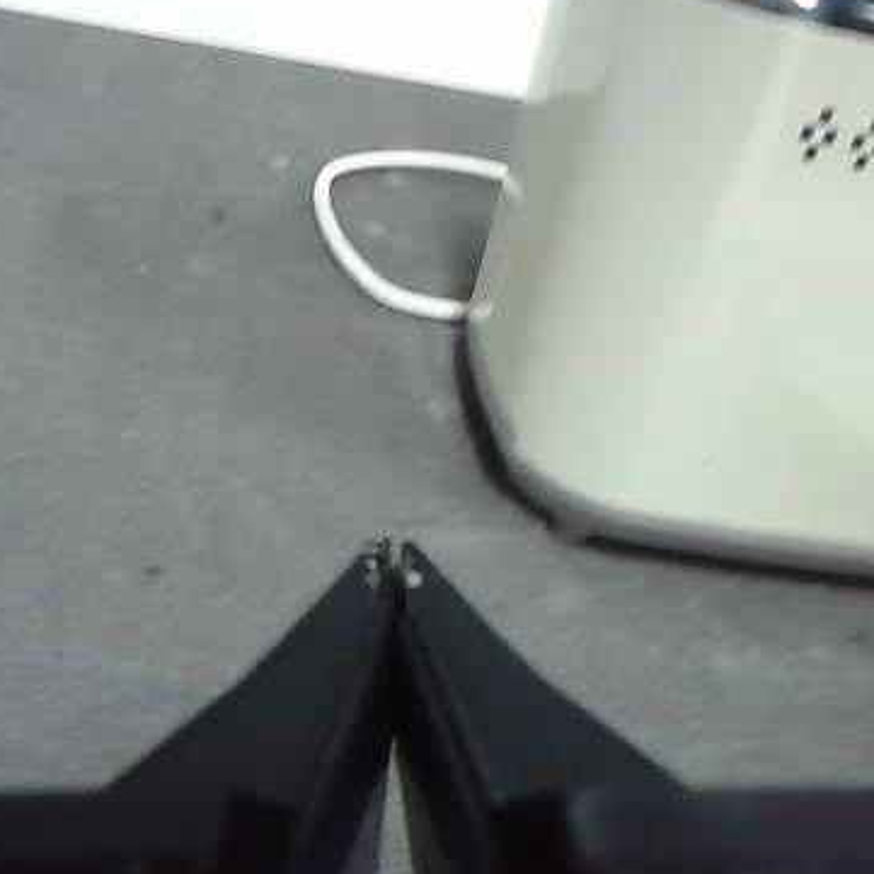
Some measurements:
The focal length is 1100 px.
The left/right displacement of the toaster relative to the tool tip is 11.4 centimeters right.
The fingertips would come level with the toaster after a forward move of 17.0 centimeters.
